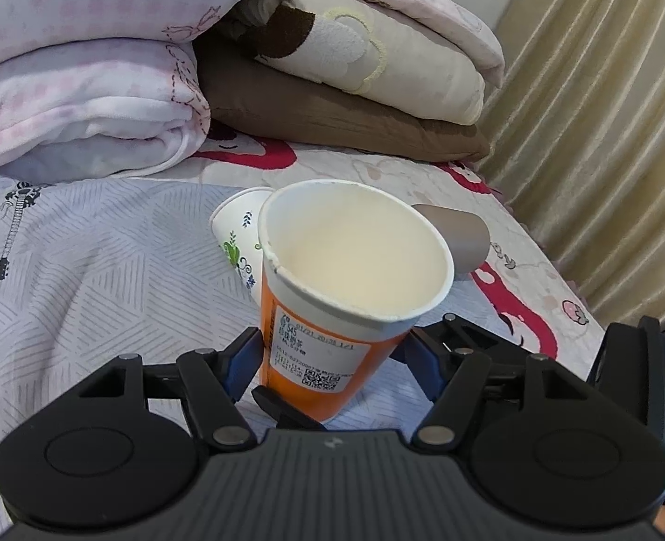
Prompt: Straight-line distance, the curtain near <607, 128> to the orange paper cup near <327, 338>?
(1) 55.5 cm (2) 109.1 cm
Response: 2

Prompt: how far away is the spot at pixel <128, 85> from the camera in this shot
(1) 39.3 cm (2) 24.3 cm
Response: 2

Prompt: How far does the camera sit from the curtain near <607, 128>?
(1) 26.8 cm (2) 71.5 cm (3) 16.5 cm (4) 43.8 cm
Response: 2

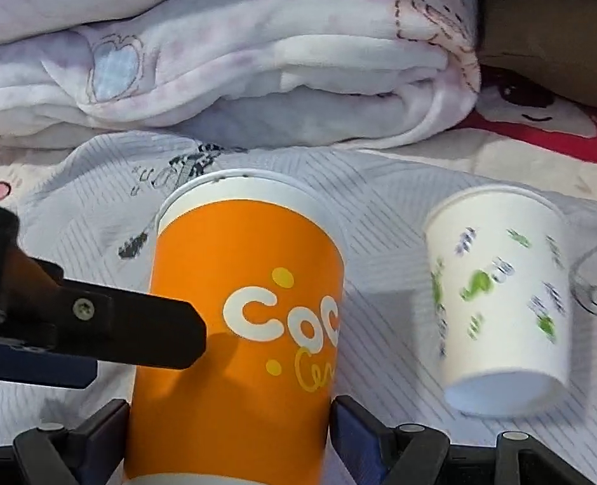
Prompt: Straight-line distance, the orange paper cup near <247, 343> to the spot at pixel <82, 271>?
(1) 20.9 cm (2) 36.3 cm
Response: 1

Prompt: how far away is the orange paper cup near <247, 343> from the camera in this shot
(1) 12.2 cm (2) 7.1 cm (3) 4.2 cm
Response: 1

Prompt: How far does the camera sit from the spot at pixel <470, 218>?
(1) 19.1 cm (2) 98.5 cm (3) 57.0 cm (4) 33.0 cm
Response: 1

